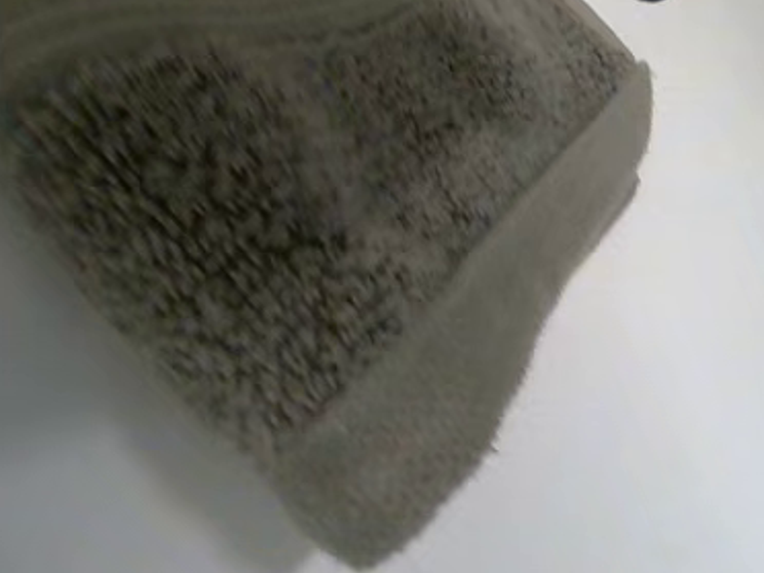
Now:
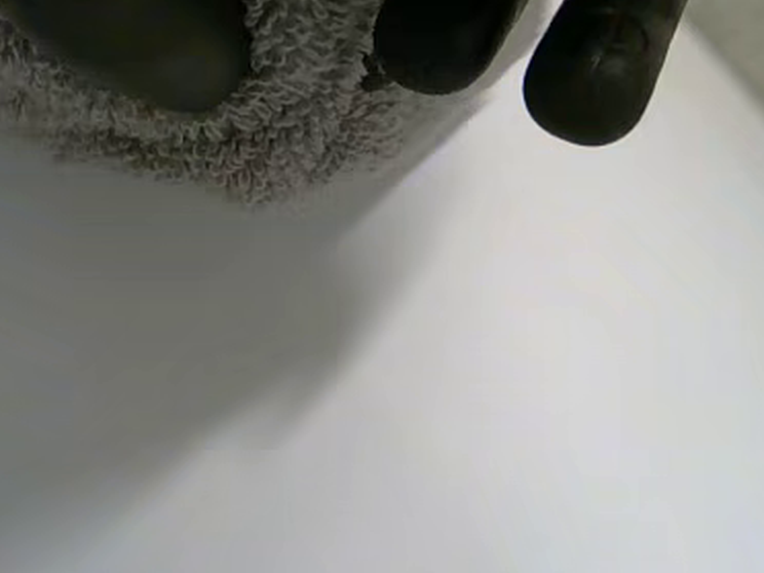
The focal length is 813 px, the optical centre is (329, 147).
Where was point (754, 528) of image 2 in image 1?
[718, 462]
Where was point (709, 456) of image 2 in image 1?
[676, 382]
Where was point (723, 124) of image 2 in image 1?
out of view
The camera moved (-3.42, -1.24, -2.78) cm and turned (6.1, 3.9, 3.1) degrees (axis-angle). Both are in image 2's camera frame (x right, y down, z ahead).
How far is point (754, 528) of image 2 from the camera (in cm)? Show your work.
Match in image 1: (718, 462)
Lens distortion: small
Corrected for the turn = (718, 462) rotated by (-6.1, -3.9, -3.1) degrees = (687, 534)
Shift in x = 687 - 754 = -67 px
Pixels from centre = 687 - 329 = 358 px
Depth = (focal length × move right - pixels from centre × move ahead) / shift = (813 × (-3.42) - 358 × (-2.78)) / (-67) = (-2780.46 - (-995.24)) / (-67) = -1785.22 / (-67) = 26.6 cm
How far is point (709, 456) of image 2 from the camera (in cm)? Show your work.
Match in image 1: (676, 382)
Lens distortion: small
Corrected for the turn = (676, 382) rotated by (-6.1, -3.9, -3.1) degrees = (638, 453)
Shift in x = 638 - 709 = -71 px
Pixels from centre = 638 - 329 = 309 px
Depth = (focal length × move right - pixels from centre × move ahead) / shift = (813 × (-3.42) - 309 × (-2.78)) / (-71) = (-2780.46 - (-859.02)) / (-71) = -1921.44 / (-71) = 27.1 cm
